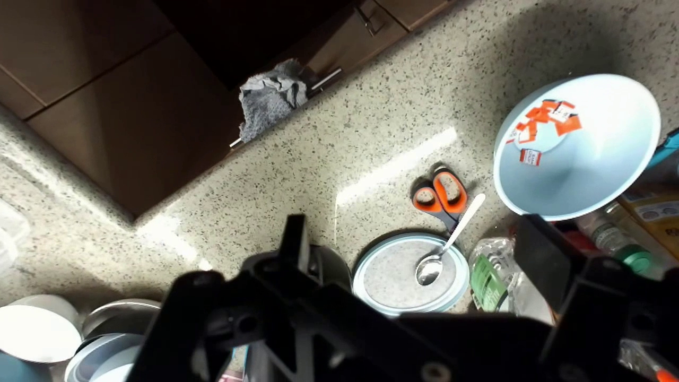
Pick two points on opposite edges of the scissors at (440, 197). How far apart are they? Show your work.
True span ≈ 6.4 cm
Opposite edges: (429, 213), (456, 176)
Span in the image = √((456 − 429)² + (213 − 176)²) = 46 px
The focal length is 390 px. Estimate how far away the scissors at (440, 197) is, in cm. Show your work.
Distance = focal length × true span ÷ span in the image = 390 × 6.4 ÷ 46 = 54.3 cm
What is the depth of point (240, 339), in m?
0.114
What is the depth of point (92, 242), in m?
0.564
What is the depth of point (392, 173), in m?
0.534
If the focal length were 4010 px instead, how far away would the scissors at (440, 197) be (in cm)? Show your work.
Distance = focal length × true span ÷ span in the image = 4010 × 6.4 ÷ 46 = 557.9 cm
